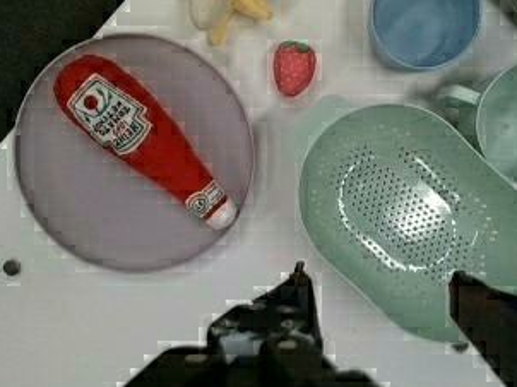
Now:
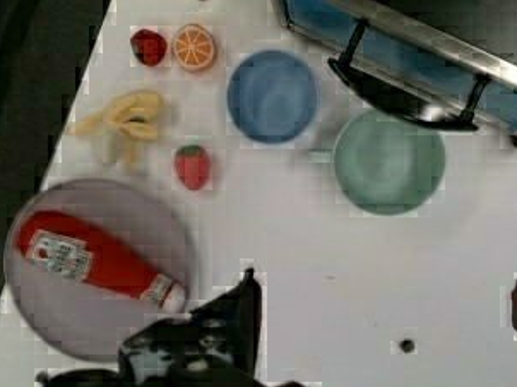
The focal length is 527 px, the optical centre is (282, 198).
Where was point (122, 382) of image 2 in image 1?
on the gripper
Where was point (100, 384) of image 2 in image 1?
on the gripper
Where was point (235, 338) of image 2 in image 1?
on the gripper
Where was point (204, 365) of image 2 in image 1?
on the gripper
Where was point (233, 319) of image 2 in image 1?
on the gripper
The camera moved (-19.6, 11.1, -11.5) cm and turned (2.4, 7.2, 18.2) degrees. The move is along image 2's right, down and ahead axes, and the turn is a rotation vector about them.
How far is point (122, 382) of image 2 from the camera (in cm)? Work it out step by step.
Match in image 1: it moves with the camera, so can't triangulate
Estimated depth ≈ 9.6 cm
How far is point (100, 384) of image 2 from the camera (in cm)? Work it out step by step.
Match in image 1: it moves with the camera, so can't triangulate
Estimated depth ≈ 9.4 cm
